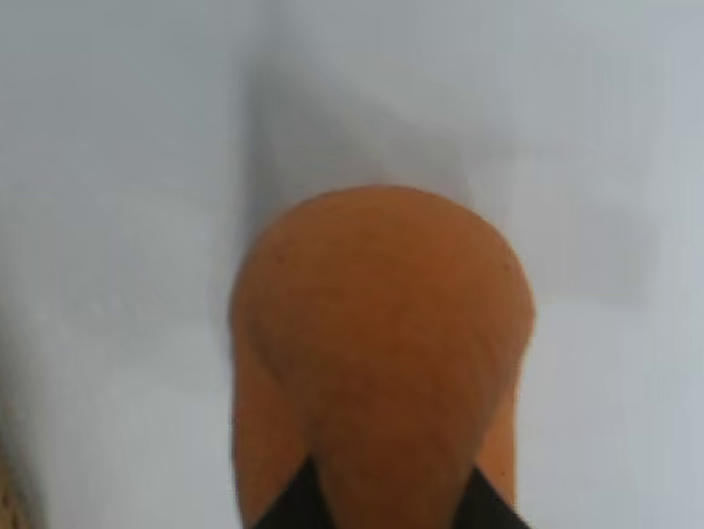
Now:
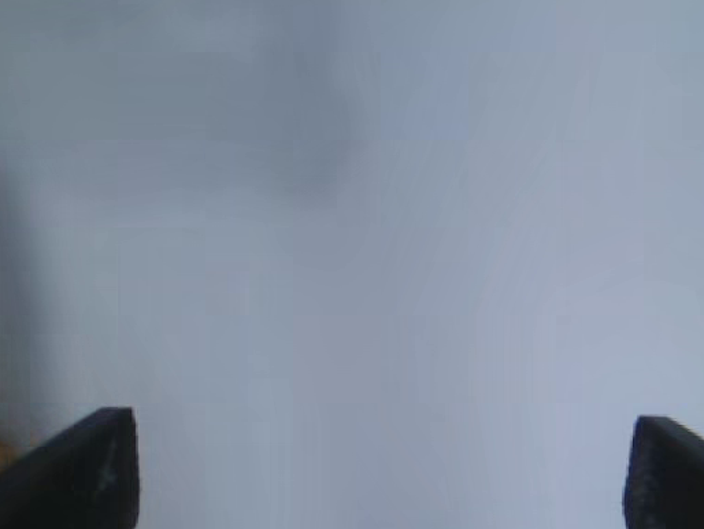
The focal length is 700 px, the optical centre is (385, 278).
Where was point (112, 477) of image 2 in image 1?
on the gripper
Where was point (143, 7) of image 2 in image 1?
out of view
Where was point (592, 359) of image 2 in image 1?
out of view
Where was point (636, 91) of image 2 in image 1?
out of view
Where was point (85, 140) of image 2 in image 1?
out of view
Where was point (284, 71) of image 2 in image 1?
out of view
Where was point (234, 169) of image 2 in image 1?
out of view
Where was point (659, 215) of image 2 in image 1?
out of view
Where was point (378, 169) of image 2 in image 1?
out of view
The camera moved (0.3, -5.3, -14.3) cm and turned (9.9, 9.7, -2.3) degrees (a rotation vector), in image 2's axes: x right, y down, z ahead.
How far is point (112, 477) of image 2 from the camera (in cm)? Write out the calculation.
In image 1: it moves with the camera, so can't triangulate
Estimated depth ≈ 11.0 cm
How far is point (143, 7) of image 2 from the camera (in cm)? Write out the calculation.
In image 1: out of view, so can't triangulate
Estimated depth ≈ 30.0 cm
